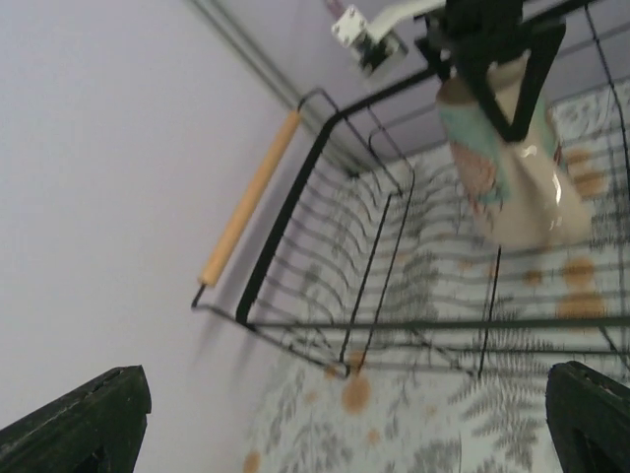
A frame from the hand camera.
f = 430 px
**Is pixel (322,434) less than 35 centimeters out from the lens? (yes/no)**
no

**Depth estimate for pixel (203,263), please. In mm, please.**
541 millimeters

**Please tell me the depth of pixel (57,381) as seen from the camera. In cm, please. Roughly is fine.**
41 centimeters

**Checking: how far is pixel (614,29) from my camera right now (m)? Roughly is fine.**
0.47 meters

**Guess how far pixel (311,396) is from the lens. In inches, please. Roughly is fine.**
20 inches

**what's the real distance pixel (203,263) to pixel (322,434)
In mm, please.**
246 millimeters

